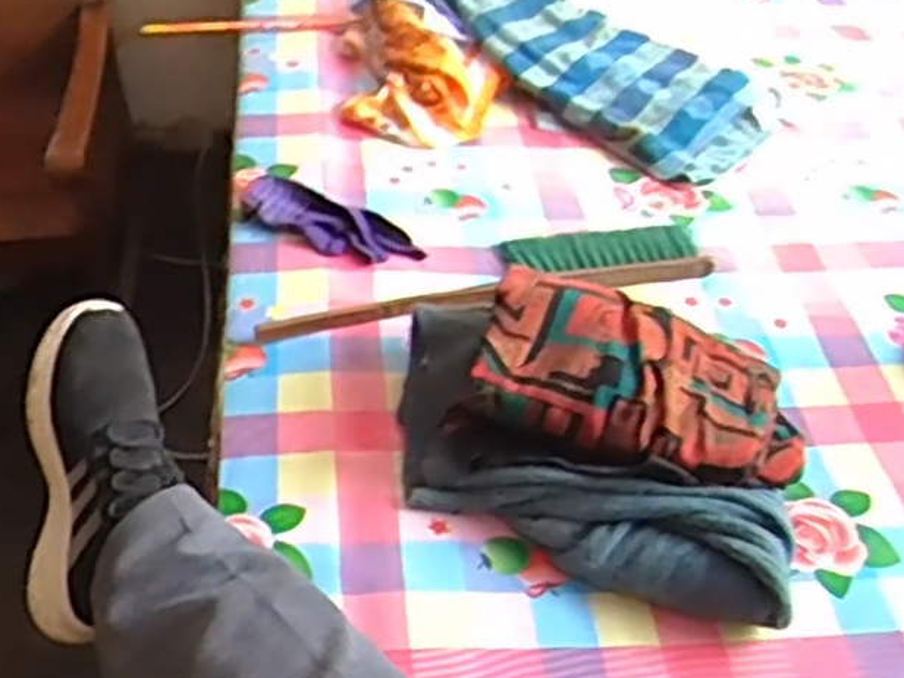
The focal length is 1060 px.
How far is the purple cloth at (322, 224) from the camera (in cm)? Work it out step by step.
Opposite edges: (244, 189), (423, 260)
True size ≈ 20.4 cm
Apparent size = √((423 - 244)² + (260 - 189)²) = 193 px
Depth = focal length · true size / apparent size = 1060 · 20.4 / 193 = 112.0 cm
